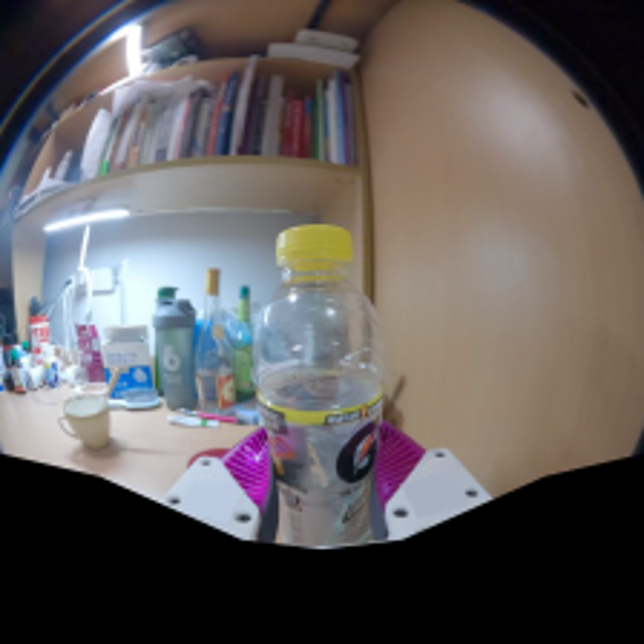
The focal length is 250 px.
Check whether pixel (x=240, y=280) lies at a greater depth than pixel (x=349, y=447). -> Yes.
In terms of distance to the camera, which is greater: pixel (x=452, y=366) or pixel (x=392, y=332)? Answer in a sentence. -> It would be pixel (x=392, y=332).
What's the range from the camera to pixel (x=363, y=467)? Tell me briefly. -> Somewhere near 10 cm.
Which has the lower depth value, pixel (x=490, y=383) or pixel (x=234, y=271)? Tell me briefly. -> pixel (x=490, y=383)
